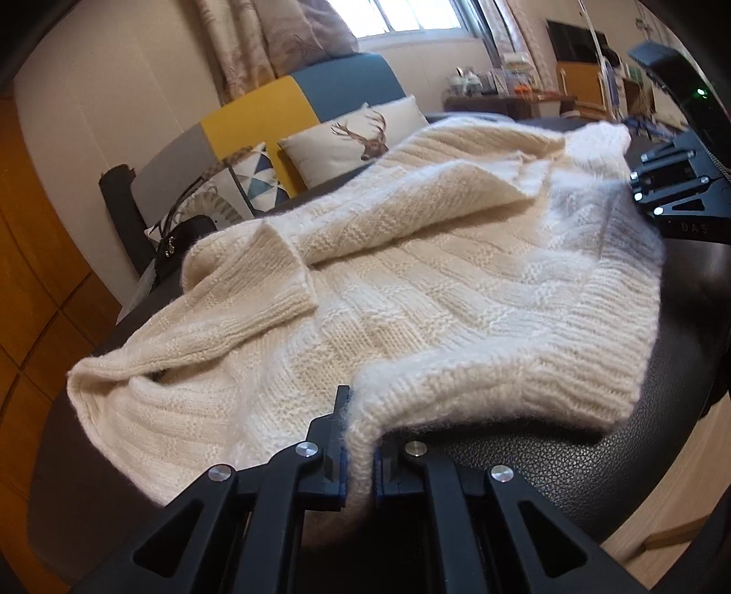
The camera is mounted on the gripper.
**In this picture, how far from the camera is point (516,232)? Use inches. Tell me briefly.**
Measured from the camera, point (516,232) is 6.3 in away.

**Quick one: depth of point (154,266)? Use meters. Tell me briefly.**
Point (154,266) is at a depth of 0.754 m.

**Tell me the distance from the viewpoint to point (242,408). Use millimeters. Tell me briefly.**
The depth of point (242,408) is 133 mm.

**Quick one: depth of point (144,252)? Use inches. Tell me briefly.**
The distance between the lens and point (144,252) is 33.2 in.

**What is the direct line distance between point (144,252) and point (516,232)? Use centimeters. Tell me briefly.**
The estimated distance from point (516,232) to point (144,252) is 118.7 cm.

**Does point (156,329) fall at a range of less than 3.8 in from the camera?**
No

